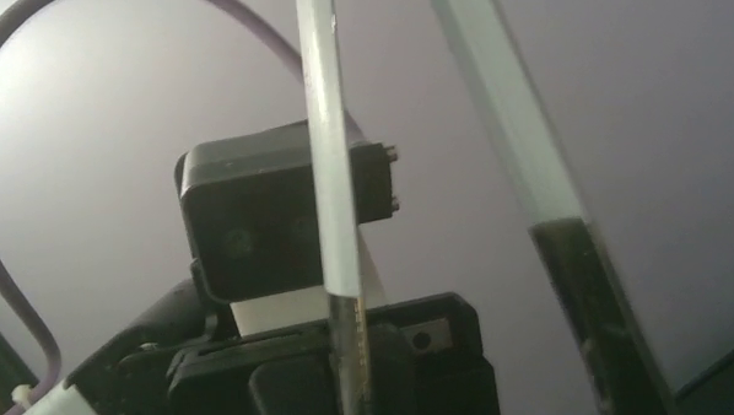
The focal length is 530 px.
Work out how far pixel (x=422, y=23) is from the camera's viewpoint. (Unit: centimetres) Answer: around 57.8 cm
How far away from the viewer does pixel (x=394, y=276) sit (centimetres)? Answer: around 60.6 cm
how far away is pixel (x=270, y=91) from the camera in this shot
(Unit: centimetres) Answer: around 57.8 cm
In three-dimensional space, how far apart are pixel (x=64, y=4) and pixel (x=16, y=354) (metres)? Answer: around 0.416 m
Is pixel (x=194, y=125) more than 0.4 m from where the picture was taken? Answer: yep
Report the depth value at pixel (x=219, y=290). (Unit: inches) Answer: around 6.0 in
